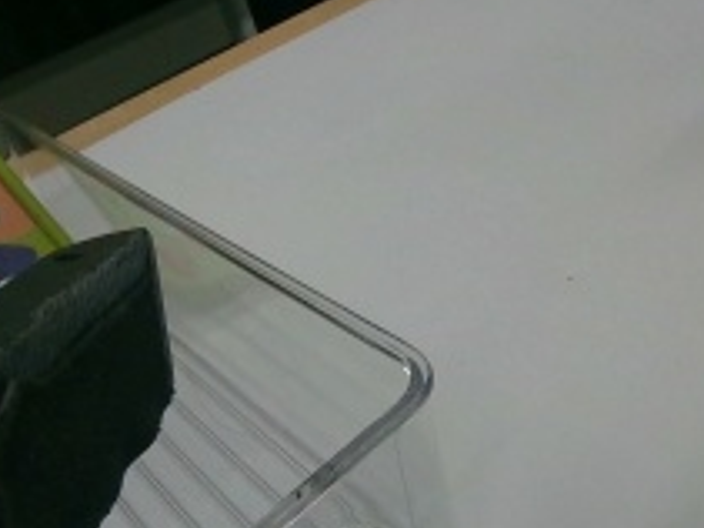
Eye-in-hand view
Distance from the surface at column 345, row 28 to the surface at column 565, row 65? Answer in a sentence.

Between the surface at column 565, row 65 and the surface at column 345, row 28, the distance is 181 mm.

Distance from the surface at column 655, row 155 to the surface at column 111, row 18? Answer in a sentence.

Between the surface at column 111, row 18 and the surface at column 655, row 155, the distance is 1837 mm.

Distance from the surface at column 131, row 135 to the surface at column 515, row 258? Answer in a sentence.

Between the surface at column 515, row 258 and the surface at column 131, row 135, the distance is 268 mm.

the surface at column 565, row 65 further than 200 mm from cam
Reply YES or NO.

YES.

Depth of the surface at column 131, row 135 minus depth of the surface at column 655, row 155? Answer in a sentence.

The additional distance from the camera to the surface at column 131, row 135, beyond the surface at column 655, row 155, is 150 mm.

